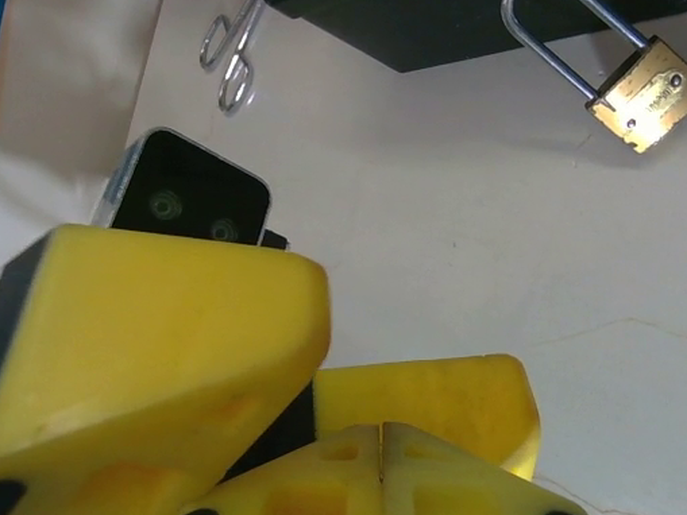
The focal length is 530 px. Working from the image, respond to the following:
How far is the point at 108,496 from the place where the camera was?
63 mm

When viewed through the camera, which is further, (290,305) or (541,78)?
(541,78)

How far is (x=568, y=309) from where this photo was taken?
7.78 inches

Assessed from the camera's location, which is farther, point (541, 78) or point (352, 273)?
point (352, 273)

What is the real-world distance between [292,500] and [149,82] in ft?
1.954

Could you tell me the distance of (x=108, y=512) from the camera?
0.063 metres

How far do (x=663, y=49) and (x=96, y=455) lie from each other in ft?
0.612

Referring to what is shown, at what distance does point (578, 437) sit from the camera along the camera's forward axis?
18.8 cm

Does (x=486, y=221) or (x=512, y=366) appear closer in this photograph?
(x=512, y=366)

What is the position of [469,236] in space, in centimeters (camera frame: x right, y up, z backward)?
(5.7, 0.9, -23.8)

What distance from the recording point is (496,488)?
6.8cm

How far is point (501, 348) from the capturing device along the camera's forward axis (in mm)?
217

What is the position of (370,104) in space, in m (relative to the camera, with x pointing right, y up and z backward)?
(0.016, 0.087, -0.303)

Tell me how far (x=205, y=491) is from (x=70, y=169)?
65.7 cm

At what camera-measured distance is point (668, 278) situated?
17.2 centimetres

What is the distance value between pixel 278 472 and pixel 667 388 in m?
0.150

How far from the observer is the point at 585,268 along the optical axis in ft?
0.639
